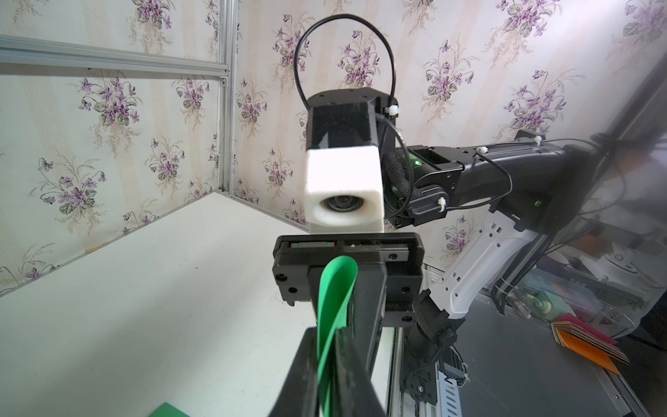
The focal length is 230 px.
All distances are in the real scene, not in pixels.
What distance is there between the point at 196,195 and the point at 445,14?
902 millimetres

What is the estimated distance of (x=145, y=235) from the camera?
615mm

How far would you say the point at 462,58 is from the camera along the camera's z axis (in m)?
0.582

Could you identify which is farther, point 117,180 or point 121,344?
point 117,180

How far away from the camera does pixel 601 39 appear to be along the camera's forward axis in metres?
0.486

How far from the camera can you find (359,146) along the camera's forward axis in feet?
0.309

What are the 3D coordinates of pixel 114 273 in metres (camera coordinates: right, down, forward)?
(-0.468, 0.139, 0.507)

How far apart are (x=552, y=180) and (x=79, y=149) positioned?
33.34 inches

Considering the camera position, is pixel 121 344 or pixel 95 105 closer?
pixel 121 344

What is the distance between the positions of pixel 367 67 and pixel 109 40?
1.930 ft

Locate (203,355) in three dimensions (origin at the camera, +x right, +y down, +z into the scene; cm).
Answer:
(-22.6, 25.3, 42.0)

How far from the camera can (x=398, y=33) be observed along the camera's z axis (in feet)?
1.993

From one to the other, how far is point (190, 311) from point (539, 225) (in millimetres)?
638

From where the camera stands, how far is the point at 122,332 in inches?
16.45

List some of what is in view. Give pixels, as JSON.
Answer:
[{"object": "paper", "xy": [334, 295]}]

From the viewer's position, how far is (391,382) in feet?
1.524

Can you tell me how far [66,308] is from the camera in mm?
429

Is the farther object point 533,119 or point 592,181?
point 533,119
